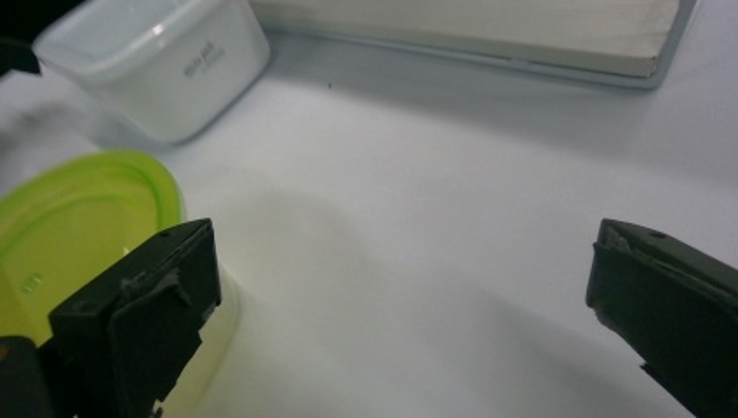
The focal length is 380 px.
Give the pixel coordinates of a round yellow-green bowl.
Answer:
(68, 227)

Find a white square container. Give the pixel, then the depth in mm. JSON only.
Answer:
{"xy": [161, 67], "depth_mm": 205}

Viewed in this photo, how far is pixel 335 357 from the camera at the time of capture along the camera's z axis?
138mm

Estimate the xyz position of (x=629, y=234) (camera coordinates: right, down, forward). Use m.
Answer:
(0.053, 0.005, 0.077)

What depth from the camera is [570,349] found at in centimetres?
11.8

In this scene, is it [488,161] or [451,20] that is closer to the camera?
[488,161]

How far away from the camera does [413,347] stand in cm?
13.2

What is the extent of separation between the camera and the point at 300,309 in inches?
6.03

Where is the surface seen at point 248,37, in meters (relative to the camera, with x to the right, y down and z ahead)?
(-0.076, -0.109, 0.239)

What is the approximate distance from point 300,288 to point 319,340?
2.5 centimetres

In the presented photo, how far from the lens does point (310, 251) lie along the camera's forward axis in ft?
0.550

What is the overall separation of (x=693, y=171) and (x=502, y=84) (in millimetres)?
88

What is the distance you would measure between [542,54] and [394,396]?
0.532ft

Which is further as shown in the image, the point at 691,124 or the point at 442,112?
the point at 442,112

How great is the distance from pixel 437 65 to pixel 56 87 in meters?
0.372

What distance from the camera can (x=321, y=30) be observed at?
258 mm

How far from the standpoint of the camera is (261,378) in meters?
0.141

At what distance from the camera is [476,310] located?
0.435 ft

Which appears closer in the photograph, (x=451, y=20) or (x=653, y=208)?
(x=653, y=208)
